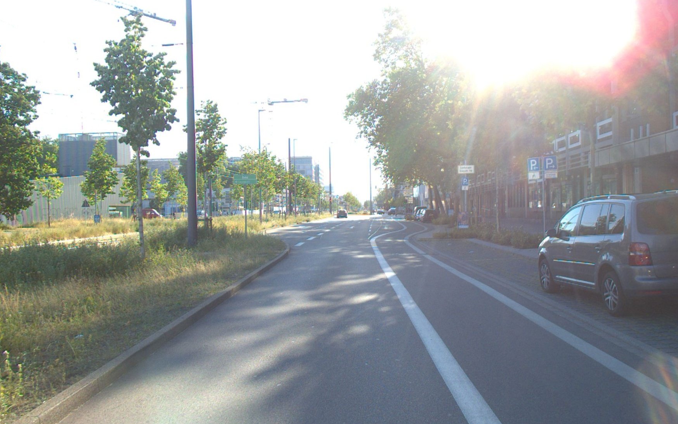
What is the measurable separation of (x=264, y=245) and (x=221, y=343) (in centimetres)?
1821

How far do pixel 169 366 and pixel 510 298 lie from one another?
671cm

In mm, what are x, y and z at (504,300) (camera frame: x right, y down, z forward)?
(2882, 1467, 10847)

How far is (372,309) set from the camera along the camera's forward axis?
9874 millimetres

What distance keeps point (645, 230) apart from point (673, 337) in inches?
62.6

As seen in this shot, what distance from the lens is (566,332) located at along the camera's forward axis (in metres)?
8.02

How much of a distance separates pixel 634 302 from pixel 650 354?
1607mm

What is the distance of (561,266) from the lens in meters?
10.8

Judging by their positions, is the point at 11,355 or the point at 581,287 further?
the point at 581,287

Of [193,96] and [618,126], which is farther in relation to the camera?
[618,126]

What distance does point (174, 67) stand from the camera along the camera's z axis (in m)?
15.6

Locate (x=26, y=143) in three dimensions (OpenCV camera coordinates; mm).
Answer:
(-30129, -6256, 61154)

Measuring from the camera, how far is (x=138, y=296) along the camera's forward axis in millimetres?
10486

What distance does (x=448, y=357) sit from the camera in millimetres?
6695

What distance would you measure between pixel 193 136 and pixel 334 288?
13049 millimetres

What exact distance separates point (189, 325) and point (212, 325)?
14.3 inches

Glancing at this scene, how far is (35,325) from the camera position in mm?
7263

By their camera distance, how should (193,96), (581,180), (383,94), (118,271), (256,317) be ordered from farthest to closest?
(383,94), (581,180), (193,96), (118,271), (256,317)

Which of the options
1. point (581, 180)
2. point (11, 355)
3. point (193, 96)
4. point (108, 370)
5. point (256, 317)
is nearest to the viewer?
point (108, 370)

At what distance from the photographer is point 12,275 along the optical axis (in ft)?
40.9

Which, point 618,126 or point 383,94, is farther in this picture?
point 383,94

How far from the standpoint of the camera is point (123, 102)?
49.5 feet

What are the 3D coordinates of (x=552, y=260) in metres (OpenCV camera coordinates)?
(3.89, 0.84, 11.33)
